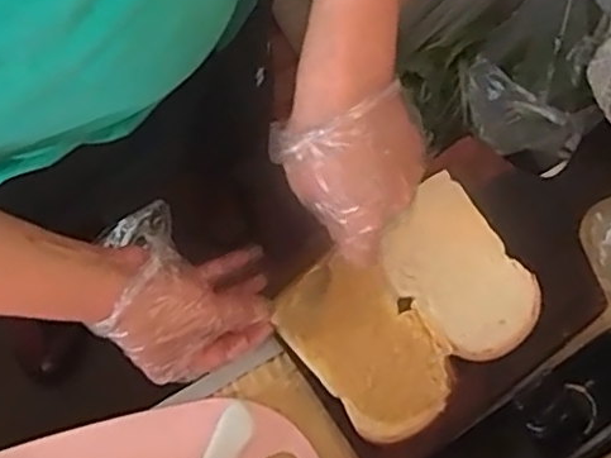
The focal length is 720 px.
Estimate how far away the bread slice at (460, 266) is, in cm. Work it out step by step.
Edges: (407, 209), (518, 346)
Physical size ≈ 13.5 cm
Apparent size = √((518 - 407)² + (346 - 209)²) = 176 px
Depth = focal length × physical size / apparent size = 720 × 13.5 / 176 = 55.2 cm
